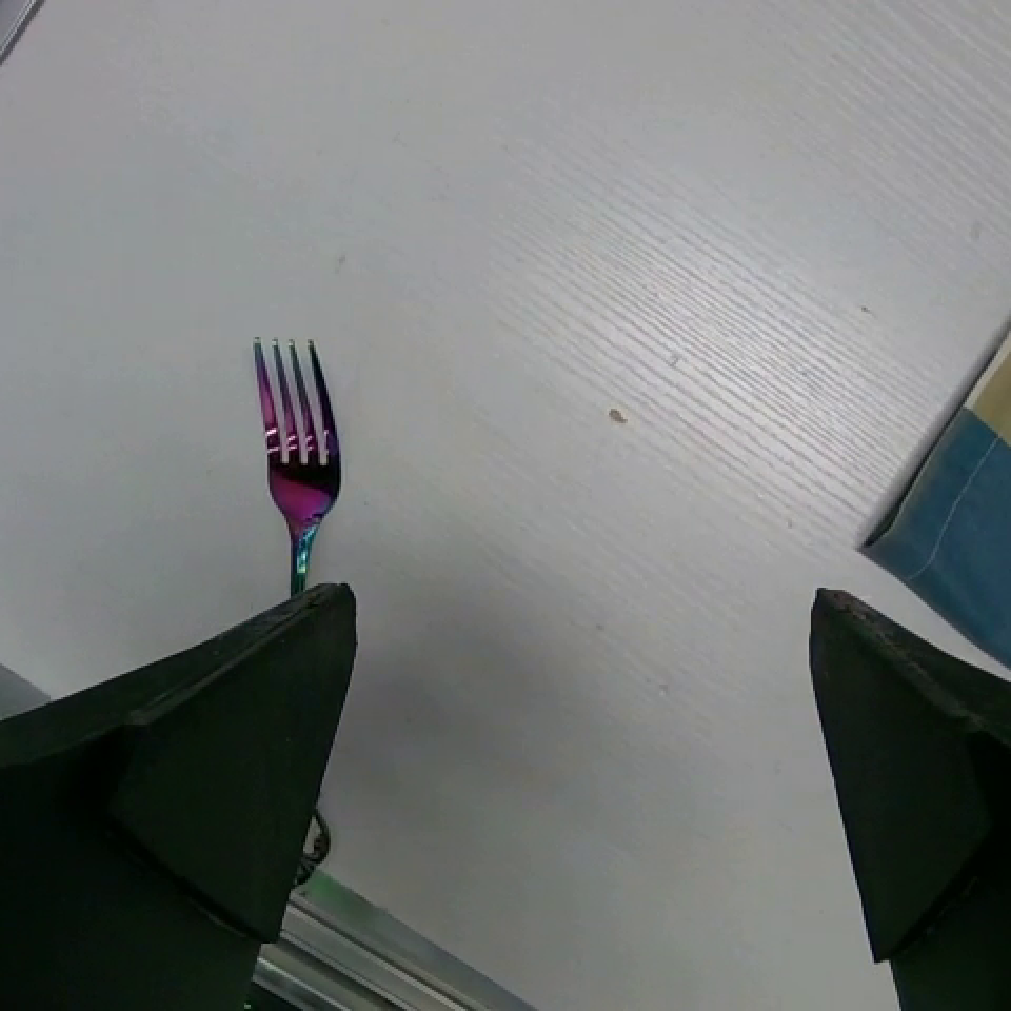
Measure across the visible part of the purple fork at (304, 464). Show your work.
Real size ≈ 2.6 cm
Opposite edges: (269, 468), (340, 460)
Size in pixels = sqrt((340 - 269)^2 + (468 - 460)^2) = 71 px
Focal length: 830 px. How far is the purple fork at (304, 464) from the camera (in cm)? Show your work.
Depth = focal length * real size / size in pixels = 830 * 2.6 / 71 = 30.4 cm
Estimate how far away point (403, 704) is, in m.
0.313
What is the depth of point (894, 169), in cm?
30.7
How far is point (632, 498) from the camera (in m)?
0.311
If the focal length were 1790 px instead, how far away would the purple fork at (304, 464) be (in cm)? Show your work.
Depth = focal length * real size / size in pixels = 1790 * 2.6 / 71 = 65.5 cm
